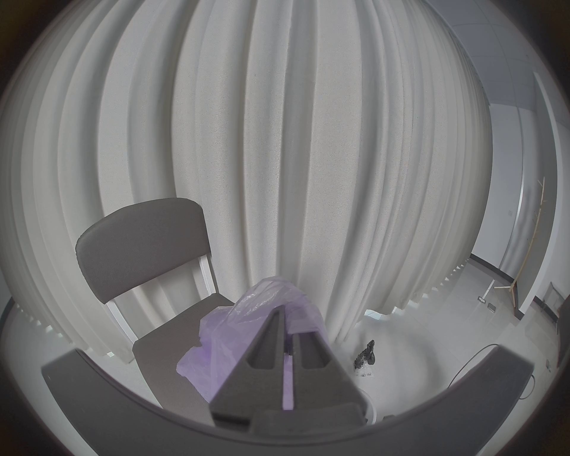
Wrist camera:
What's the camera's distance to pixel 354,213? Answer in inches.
19.4 inches
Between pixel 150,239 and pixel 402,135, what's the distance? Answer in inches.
30.6 inches
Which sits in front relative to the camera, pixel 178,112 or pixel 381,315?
pixel 178,112
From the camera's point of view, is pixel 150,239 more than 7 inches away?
yes
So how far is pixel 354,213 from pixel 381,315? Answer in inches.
37.4 inches
